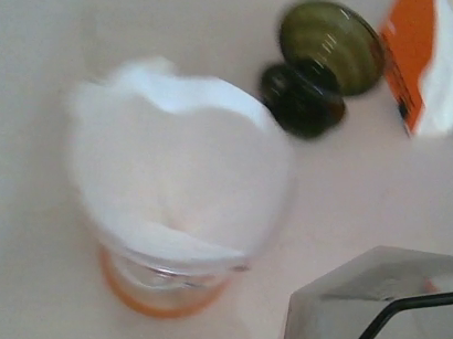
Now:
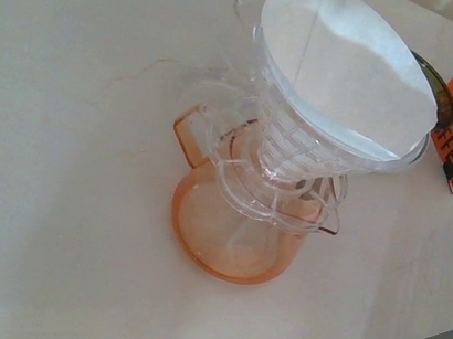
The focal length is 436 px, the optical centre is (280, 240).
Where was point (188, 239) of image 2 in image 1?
[123, 286]
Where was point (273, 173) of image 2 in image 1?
hidden
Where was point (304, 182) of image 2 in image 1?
hidden
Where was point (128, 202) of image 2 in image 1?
[60, 264]
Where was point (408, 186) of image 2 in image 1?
[357, 144]
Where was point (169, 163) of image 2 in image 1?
hidden
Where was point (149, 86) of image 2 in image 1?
[55, 128]
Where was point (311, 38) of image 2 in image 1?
[135, 134]
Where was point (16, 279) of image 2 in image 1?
out of view
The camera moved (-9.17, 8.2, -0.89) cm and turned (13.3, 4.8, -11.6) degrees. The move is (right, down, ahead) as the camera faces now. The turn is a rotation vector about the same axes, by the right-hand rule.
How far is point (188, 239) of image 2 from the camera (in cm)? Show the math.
In image 1: (123, 286)
Lens distortion: small
With the camera's turn undone = (123, 286) rotated by (-13.3, -4.8, 11.6) degrees = (55, 356)
Parallax in x = 55 − 188 = -133 px
Pixels from centre = 55 − 280 = -225 px
Depth = (focal length × move right − pixels from centre × move ahead) / parallax = (436 × (-9.17) − (-225) × (-0.89)) / (-133) = (-3998.12 − 200.25) / (-133) = -4198.37 / (-133) = 31.6 cm
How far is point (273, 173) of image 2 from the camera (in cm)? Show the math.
In image 1: hidden, so can't triangulate
Depth ≈ 25.9 cm
